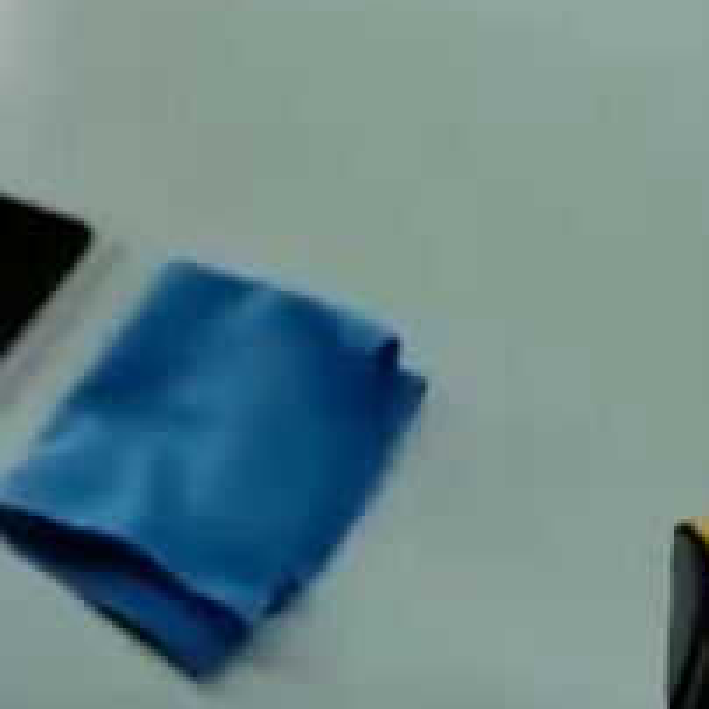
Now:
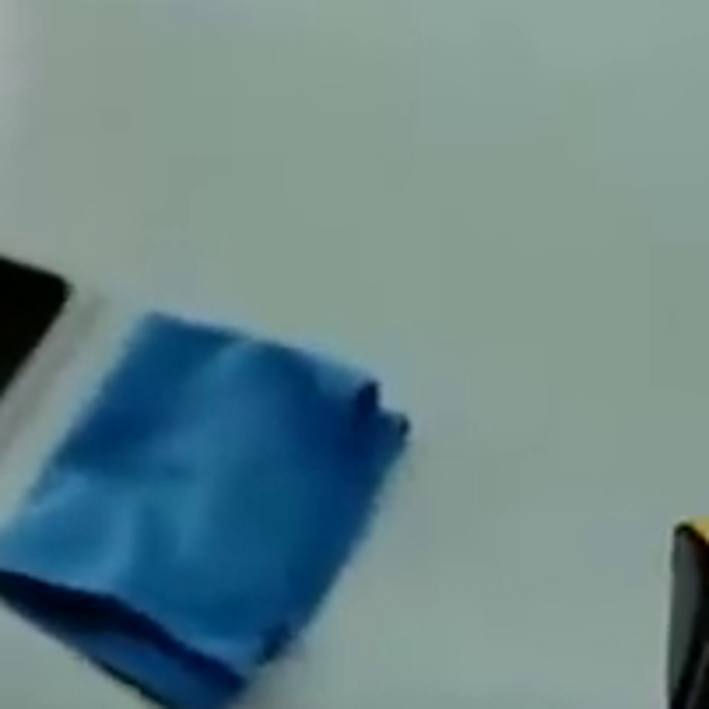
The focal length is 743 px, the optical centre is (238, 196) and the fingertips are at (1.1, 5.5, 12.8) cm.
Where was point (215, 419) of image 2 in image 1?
[236, 366]
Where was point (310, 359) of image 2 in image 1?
[333, 312]
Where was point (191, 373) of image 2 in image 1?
[213, 320]
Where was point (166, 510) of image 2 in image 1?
[181, 455]
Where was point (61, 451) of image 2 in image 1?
[76, 393]
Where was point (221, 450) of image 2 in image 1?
[241, 397]
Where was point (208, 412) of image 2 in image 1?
[229, 359]
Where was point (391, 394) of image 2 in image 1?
[410, 353]
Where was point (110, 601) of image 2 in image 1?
[118, 543]
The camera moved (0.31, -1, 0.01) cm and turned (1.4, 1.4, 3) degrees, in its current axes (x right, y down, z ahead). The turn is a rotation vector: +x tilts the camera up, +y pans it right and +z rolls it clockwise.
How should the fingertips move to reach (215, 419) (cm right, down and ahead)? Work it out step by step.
Same point in image 1: (236, 366)
Lens distortion: too large to triangulate
Depth ≈ 21.1 cm
Right of the camera ≈ -0.7 cm
Down from the camera ≈ 6.6 cm
From the fingertips = (right, down, depth) - fingertips = (-0.7, 6.6, 21.1) - (1.1, 5.5, 12.8) = (-1.8, 1.1, 8.3) cm
Between the fingers? no
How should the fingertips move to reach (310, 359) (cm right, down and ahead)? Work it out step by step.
Same point in image 1: (333, 312)
Lens distortion: too large to triangulate
Depth ≈ 22.1 cm
Right of the camera ≈ 2.2 cm
Down from the camera ≈ 5.0 cm
From the fingertips = (right, down, depth) - fingertips = (2.2, 5.0, 22.1) - (1.1, 5.5, 12.8) = (1.1, -0.5, 9.3) cm
Between the fingers? no
